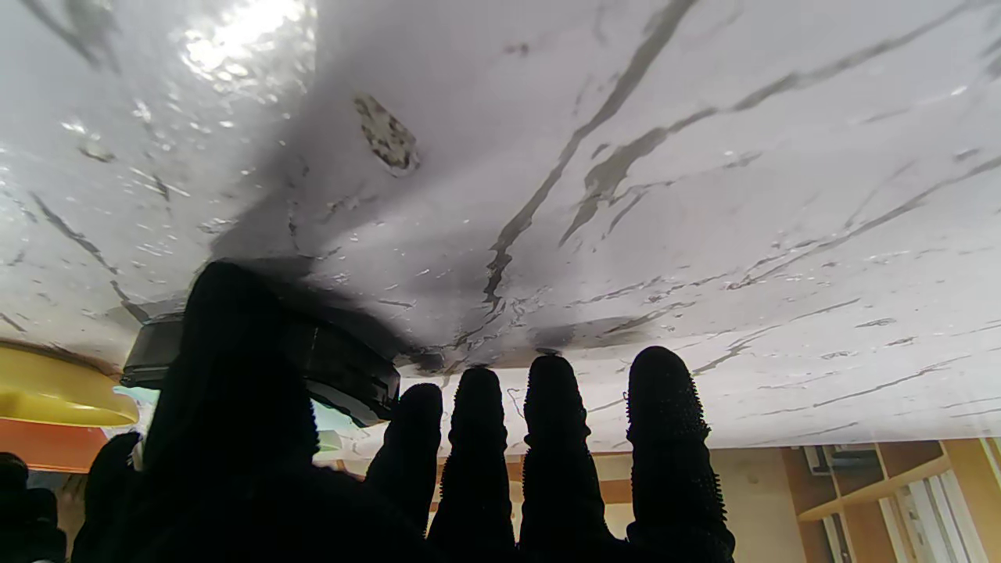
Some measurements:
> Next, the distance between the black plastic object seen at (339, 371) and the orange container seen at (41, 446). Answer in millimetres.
~332 mm
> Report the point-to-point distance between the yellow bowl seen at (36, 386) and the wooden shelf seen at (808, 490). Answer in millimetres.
~496 mm
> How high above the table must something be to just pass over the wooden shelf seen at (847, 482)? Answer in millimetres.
~25 mm
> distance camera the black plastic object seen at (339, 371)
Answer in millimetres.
~125 mm
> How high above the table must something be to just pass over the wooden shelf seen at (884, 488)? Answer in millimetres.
~46 mm
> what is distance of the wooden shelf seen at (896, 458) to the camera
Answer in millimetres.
~327 mm
